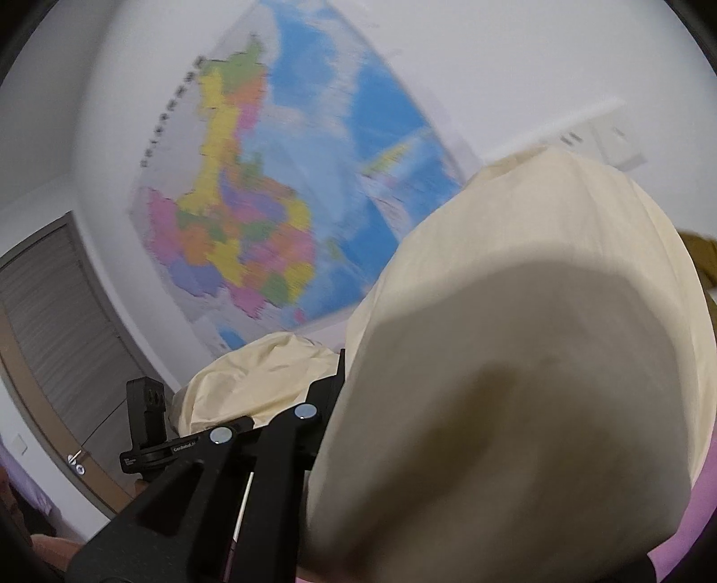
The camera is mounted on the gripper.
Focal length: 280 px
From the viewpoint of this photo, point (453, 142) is 13.4 inches away.
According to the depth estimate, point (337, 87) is 13.4 inches from the camera.
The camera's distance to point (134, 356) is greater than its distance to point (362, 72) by 31.8 inches.
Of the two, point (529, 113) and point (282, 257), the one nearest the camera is point (529, 113).
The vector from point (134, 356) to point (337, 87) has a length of 62.5 inches.
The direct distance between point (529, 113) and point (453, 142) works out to 5.0 inches.
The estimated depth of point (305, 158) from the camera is 16.2 inches.
